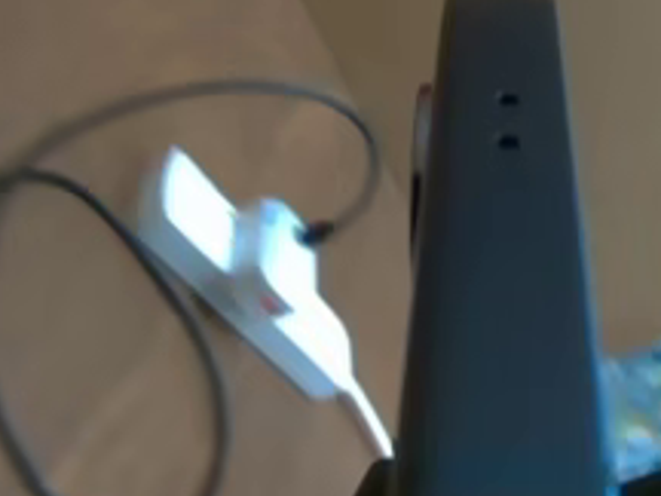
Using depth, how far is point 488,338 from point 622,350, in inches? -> 43.0
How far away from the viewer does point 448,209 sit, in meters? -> 0.091
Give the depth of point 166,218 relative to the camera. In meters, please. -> 0.559
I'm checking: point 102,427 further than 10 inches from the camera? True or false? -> True.
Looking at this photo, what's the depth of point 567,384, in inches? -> 3.0
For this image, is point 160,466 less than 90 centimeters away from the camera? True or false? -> True.
